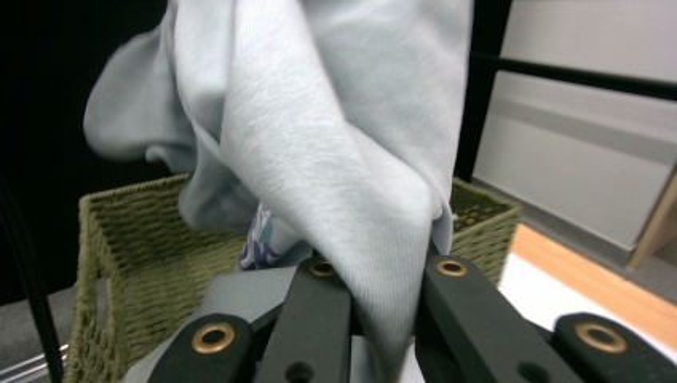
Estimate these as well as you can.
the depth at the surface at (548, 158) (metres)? 1.407
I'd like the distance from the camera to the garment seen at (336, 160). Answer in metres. 0.078
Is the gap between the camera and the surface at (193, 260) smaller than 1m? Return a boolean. True
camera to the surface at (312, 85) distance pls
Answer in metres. 0.082
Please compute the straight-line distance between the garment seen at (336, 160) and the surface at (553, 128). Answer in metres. 1.563
